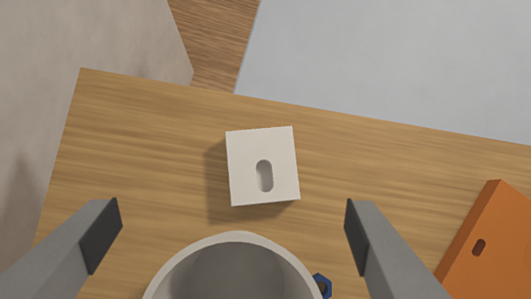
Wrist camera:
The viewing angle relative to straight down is 10 degrees.
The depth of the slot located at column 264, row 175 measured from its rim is 0.011 m.
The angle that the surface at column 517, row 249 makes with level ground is 0 degrees.
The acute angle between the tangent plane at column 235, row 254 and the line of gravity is 90 degrees.
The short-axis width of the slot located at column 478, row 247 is 0.008 m.
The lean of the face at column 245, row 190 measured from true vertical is 90 degrees.
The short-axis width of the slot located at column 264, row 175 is 0.013 m.
